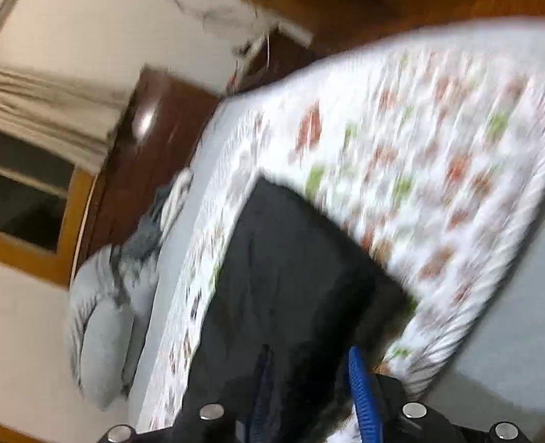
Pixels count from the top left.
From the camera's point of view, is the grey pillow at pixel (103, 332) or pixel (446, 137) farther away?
The grey pillow at pixel (103, 332)
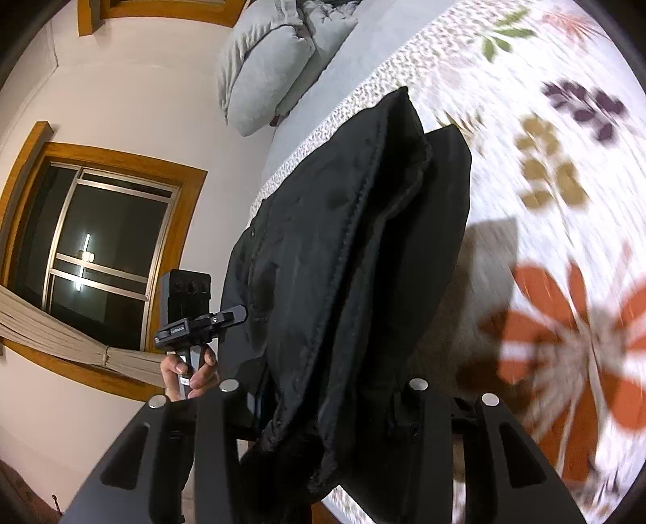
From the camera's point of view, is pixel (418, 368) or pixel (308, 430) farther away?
Pixel (418, 368)
